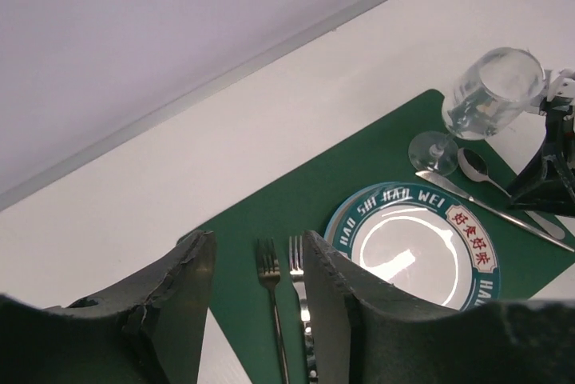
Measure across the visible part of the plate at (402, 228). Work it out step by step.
Actual size: about 20.1 cm
Edges: (345, 201), (499, 279)
Size in pixels = sqrt((499 - 345)^2 + (279 - 201)^2) = 173 px
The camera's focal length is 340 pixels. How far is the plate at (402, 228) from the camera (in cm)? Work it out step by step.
Depth = focal length * actual size / size in pixels = 340 * 20.1 / 173 = 39.5 cm
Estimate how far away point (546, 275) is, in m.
0.43
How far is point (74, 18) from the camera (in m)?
0.32
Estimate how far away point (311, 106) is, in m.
0.50
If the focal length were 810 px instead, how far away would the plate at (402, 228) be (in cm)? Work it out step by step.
Depth = focal length * actual size / size in pixels = 810 * 20.1 / 173 = 94.1 cm
